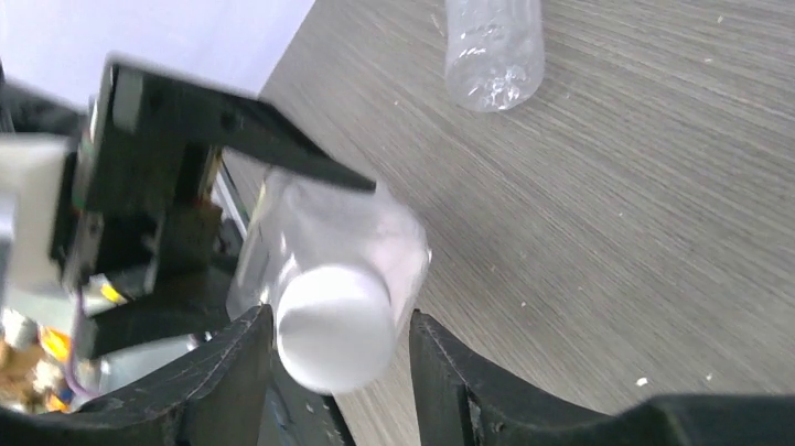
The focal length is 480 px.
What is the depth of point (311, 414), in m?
0.42
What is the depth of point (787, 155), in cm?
22.9
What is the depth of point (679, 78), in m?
0.27
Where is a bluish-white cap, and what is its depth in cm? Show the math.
Pixel: (336, 327)
Endpoints: (320, 266), (349, 391)
Size in the image = √((349 − 320)² + (391 − 266)²) = 128 px
Actual size ≈ 4.3 cm
Depth = focal length × actual size ÷ size in the image = 480 × 4.3 ÷ 128 = 16.1 cm
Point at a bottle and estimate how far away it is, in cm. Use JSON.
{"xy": [333, 261], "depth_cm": 17.3}
